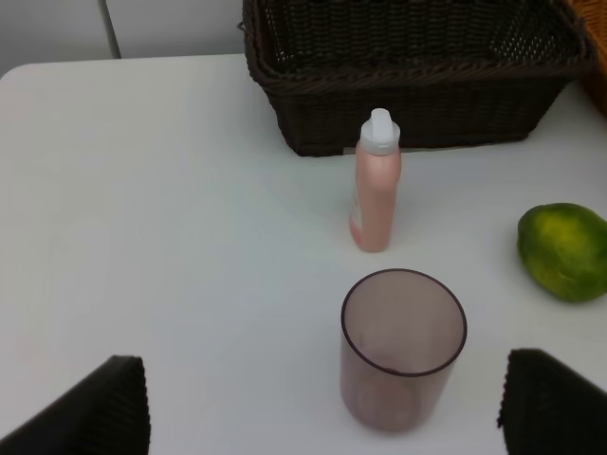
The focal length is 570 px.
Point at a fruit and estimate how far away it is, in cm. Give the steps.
Position in the image: (561, 245)
Edge pixels: (561, 203), (561, 298)
Size in pixels = 298 - 203 = 95 px
True size ≈ 7.1 cm
Depth = focal length × true size / size in pixels = 570 × 7.1 / 95 = 42.6 cm
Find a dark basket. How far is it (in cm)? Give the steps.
Position in the image: (465, 71)
Edge pixels: (253, 78), (576, 78)
Size in pixels = 576 - 253 = 323 px
True size ≈ 26.5 cm
Depth = focal length × true size / size in pixels = 570 × 26.5 / 323 = 46.8 cm
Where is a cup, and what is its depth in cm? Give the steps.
Position in the image: (403, 321)
Edge pixels: (402, 431), (404, 269)
Size in pixels = √((404 - 402)² + (431 - 269)²) = 162 px
True size ≈ 10.5 cm
Depth = focal length × true size / size in pixels = 570 × 10.5 / 162 = 36.9 cm
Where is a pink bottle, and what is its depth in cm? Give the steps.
Position in the image: (377, 152)
Edge pixels: (356, 178), (398, 182)
Size in pixels = √((398 - 356)² + (182 - 178)²) = 42 px
True size ≈ 3.1 cm
Depth = focal length × true size / size in pixels = 570 × 3.1 / 42 = 42.1 cm
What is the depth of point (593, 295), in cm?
41.5
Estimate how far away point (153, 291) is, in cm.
44.4
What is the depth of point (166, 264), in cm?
46.1
